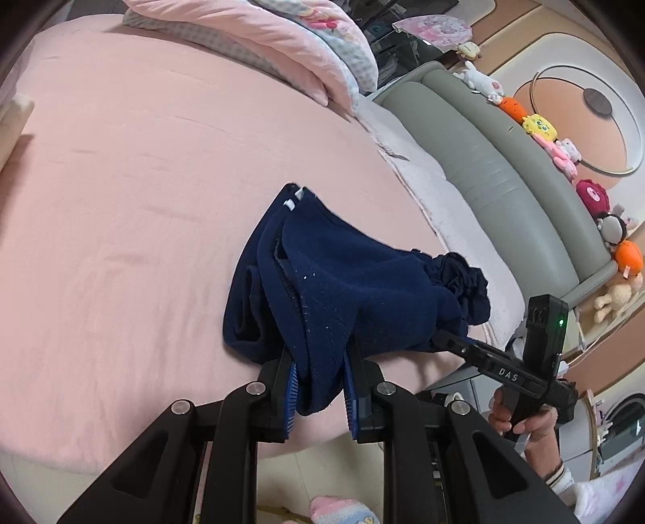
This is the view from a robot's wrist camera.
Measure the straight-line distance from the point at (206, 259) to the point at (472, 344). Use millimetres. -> approx 252 millimetres
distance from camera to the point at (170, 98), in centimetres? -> Close to 24.6 centimetres.
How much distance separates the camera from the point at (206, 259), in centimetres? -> It's 17.7 centimetres away.
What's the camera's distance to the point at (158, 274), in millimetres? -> Close to 146 millimetres.
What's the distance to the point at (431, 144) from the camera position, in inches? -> About 40.4 inches.
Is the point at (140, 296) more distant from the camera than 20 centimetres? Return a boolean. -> false
